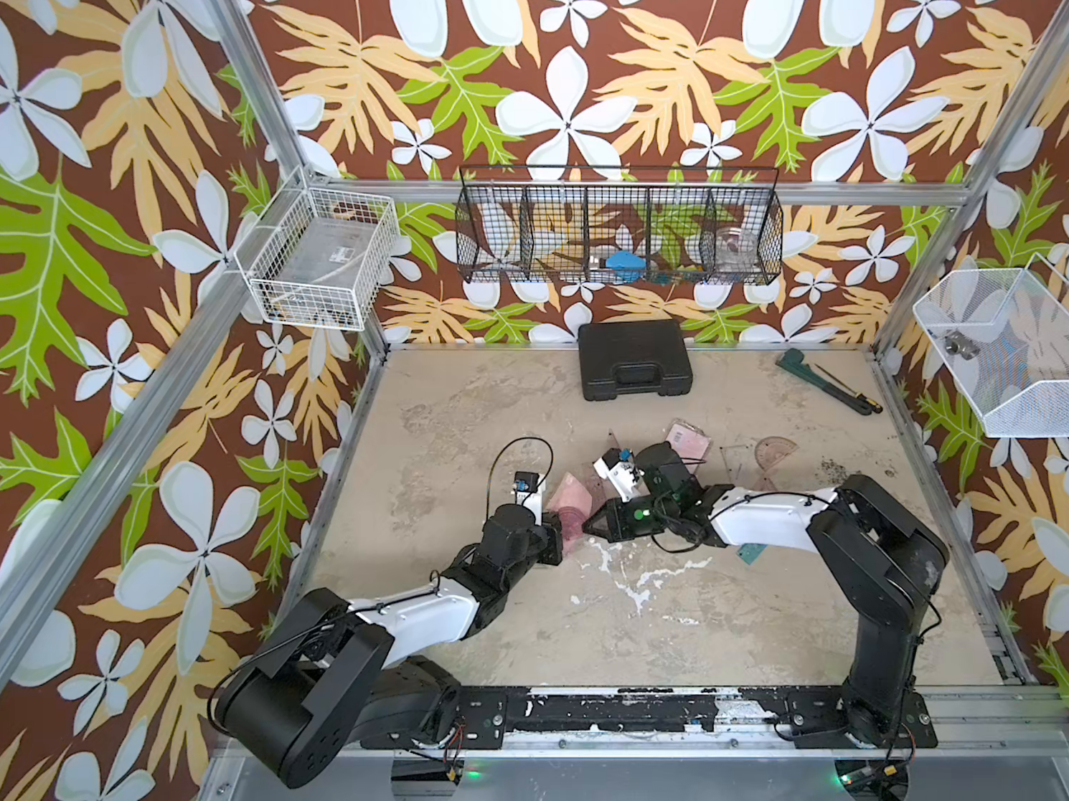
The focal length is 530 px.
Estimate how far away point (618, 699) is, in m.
0.78
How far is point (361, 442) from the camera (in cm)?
106.4
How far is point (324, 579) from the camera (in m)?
0.89
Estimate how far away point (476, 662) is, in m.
0.81
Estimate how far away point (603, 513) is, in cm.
86.4
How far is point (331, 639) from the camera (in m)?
0.48
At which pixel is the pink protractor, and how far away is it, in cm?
(769, 450), 105.3 cm
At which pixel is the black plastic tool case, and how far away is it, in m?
(615, 356), 1.171 m
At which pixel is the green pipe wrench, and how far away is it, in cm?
(791, 359), 119.5 cm
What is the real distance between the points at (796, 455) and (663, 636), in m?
0.45
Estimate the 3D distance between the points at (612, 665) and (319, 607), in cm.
49.0
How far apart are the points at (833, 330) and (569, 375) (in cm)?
63.6
